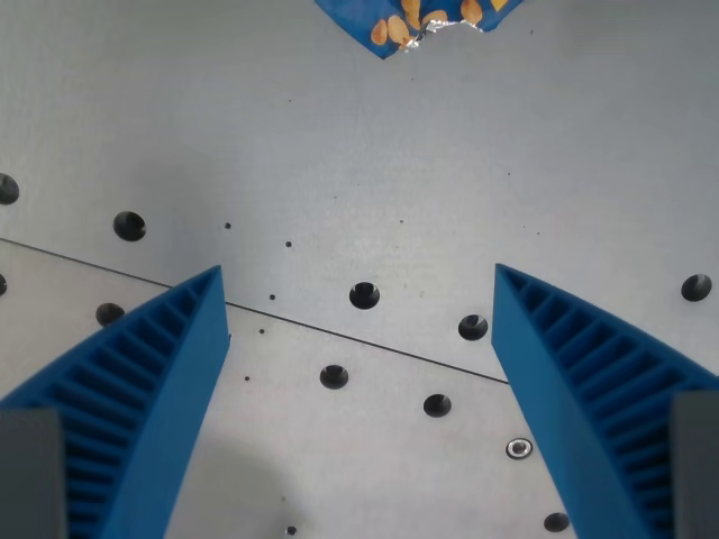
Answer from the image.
Q: Depth to the blue bag, please. Tell me briefly.
A: 31.2 centimetres.
Q: Guess how far the surface at (139, 274) is from the lens. Tell me briefly.
A: Looks like 40.0 centimetres.
Q: Find a grey metal table. Give the pixel, then the depth in cm.
A: (372, 146), 36.7 centimetres
